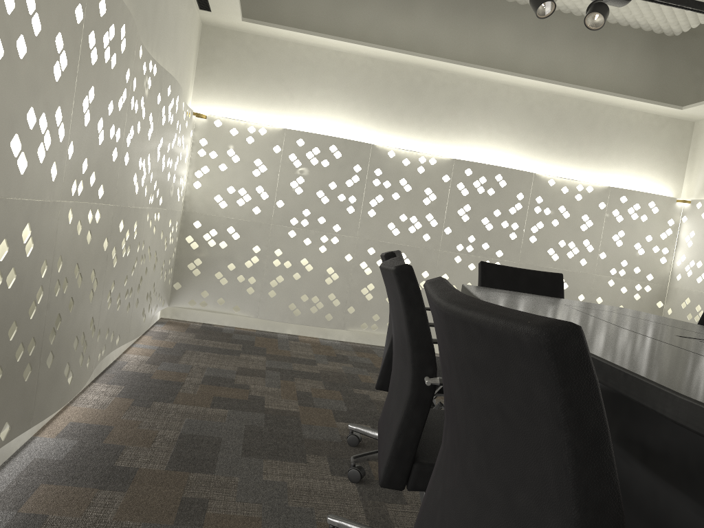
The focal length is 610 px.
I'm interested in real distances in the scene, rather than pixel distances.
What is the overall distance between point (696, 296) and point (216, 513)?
12.5ft

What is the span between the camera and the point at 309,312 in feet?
13.8

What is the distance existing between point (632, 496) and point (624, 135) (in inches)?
150

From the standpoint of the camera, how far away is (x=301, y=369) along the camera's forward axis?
133 inches

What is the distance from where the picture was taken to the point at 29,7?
1.46 meters

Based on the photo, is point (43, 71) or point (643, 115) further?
point (643, 115)

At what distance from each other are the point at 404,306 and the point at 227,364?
223 cm

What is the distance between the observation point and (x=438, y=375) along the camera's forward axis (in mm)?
1983

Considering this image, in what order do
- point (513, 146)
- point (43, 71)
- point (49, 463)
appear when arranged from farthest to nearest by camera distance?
1. point (513, 146)
2. point (49, 463)
3. point (43, 71)

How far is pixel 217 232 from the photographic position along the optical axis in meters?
4.08

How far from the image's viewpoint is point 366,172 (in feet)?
13.8

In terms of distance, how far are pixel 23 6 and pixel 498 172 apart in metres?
3.47

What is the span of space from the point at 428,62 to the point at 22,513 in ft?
11.9

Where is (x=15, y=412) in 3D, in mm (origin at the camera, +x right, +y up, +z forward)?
(-896, -396, 1623)

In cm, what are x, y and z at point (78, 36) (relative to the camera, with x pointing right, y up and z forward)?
(-74, 62, 165)

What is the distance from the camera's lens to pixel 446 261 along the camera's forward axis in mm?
4331

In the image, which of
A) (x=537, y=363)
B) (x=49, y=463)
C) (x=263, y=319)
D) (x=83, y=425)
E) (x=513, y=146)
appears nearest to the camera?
(x=537, y=363)

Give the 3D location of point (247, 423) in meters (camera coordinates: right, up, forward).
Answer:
(-0.41, -0.62, 2.37)

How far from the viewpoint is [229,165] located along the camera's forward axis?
13.4 feet

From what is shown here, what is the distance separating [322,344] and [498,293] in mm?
2073

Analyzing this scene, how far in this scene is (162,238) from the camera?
3.46 meters

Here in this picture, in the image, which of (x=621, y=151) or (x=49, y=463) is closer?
(x=49, y=463)
